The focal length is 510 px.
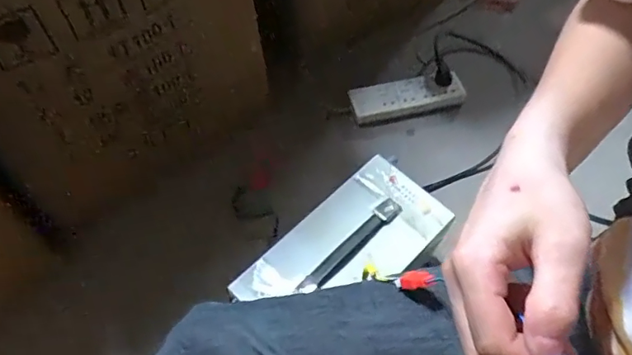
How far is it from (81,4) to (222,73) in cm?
28.4

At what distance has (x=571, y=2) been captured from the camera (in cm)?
142.7

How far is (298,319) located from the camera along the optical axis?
15.92 inches

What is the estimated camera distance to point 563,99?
265mm

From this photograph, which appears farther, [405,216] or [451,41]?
[451,41]

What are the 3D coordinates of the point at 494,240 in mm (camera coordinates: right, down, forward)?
(75, 27, 215)

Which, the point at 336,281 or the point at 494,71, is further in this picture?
the point at 494,71

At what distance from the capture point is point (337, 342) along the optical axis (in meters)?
0.389

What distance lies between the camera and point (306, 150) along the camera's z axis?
3.226ft

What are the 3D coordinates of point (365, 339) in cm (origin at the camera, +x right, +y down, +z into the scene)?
(3.8, 12.3, 38.8)

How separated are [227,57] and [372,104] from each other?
0.325m

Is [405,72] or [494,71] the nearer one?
[494,71]

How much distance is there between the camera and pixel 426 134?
3.314 ft

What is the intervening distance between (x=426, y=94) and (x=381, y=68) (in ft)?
0.679

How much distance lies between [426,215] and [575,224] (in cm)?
52.4

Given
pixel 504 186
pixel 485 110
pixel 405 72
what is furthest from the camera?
pixel 405 72

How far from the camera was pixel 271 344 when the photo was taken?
1.275ft

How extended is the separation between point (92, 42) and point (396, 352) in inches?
20.67

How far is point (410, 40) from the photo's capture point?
1195 millimetres

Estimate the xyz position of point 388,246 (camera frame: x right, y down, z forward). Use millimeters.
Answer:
(98, 93, 692)

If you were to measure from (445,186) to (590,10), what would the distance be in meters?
0.619

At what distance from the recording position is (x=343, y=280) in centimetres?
67.2

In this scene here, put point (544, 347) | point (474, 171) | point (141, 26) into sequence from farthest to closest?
1. point (474, 171)
2. point (141, 26)
3. point (544, 347)
